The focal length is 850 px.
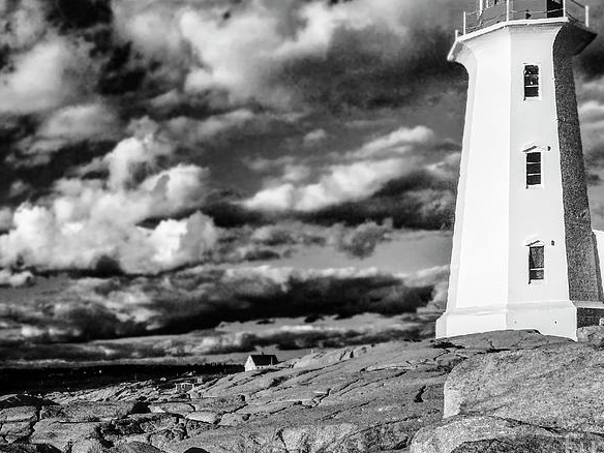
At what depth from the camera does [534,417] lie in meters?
11.4

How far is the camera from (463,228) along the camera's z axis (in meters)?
29.8

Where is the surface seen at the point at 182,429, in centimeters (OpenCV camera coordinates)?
(-276, 469, 1968)

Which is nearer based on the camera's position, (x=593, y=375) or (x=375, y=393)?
(x=593, y=375)

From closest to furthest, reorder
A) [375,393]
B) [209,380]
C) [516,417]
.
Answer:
1. [516,417]
2. [375,393]
3. [209,380]

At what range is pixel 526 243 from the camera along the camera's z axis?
1113 inches

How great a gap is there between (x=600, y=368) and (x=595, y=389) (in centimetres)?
85

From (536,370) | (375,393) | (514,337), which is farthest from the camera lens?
(514,337)

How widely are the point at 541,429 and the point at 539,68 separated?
2152cm

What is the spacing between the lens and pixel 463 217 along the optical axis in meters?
29.9

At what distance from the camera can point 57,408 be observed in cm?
2250

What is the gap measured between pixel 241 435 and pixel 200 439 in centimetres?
94

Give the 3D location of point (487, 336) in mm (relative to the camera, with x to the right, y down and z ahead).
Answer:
(5543, 3290, 25596)

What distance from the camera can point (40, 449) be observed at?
1839 cm

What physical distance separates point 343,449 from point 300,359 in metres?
14.8

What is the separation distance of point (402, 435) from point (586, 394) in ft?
14.8

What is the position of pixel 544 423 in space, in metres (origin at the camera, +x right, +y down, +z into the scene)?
(3.13, 2.54, 11.08)

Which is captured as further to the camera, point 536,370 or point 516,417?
point 536,370

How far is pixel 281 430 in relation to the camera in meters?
16.1

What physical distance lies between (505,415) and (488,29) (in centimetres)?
2069

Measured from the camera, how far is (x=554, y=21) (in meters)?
29.2

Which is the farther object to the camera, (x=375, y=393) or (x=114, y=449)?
(x=375, y=393)

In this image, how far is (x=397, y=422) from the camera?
15.5 meters
